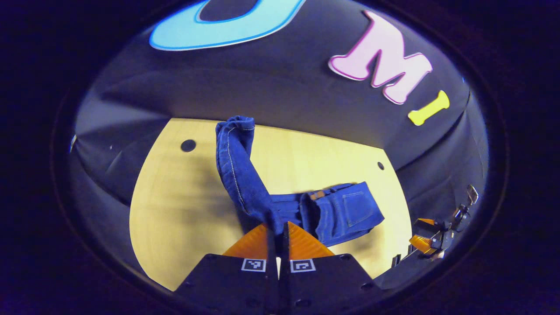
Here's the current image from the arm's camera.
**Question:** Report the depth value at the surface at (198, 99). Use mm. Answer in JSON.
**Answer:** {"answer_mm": 319}

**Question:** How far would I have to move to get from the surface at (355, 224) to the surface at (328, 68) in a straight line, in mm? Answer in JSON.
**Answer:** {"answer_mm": 468}

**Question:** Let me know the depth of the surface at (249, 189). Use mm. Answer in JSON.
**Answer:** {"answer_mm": 128}

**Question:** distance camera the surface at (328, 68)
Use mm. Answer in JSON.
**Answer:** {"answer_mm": 236}

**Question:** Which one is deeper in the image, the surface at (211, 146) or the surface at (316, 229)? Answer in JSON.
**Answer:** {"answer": "surface at (211, 146)"}

